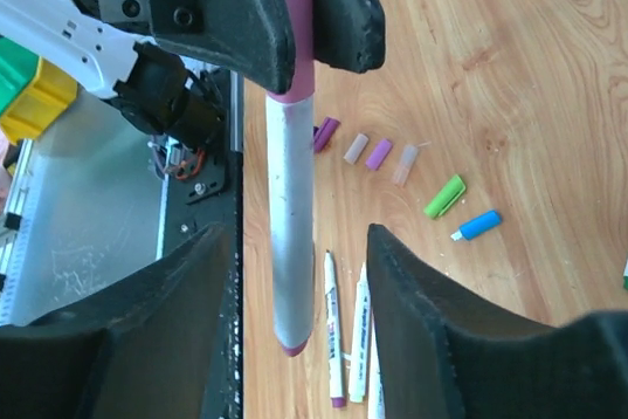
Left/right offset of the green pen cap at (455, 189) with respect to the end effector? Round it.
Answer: right 12 centimeters
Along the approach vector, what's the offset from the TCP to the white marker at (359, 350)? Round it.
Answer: approximately 5 centimeters
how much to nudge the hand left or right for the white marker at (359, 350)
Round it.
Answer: right 4 centimeters
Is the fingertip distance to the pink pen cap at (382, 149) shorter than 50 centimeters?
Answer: yes
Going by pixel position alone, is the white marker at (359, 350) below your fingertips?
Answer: yes
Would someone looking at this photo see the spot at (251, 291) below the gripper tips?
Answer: yes
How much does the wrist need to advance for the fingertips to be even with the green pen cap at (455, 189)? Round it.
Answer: approximately 15 centimeters
